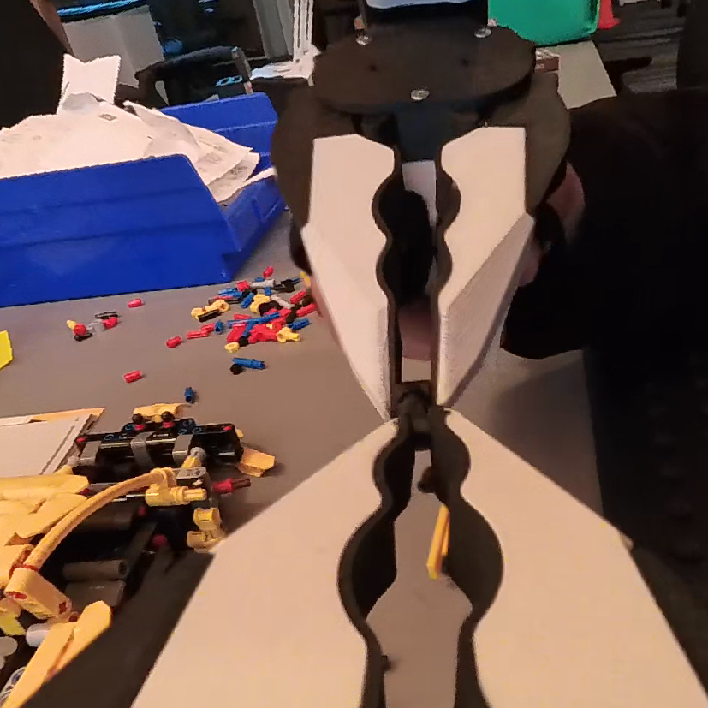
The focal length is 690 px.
**Camera-wise, the spot at x=261, y=602 or the spot at x=385, y=394, which is closer?
(A) the spot at x=385, y=394
(B) the spot at x=261, y=602**
B

**Give me the depth of the spot at x=124, y=707.
(A) 1.6 cm
(B) 3.4 cm
(C) 7.1 cm**
C

**How far into the scene is the spot at x=354, y=550, counting from the camera?
(A) 17.9 cm
(B) 9.2 cm**
B

**Pick the nearer of the spot at x=586, y=323 and the spot at x=488, y=136.
(A) the spot at x=586, y=323
(B) the spot at x=488, y=136**
B

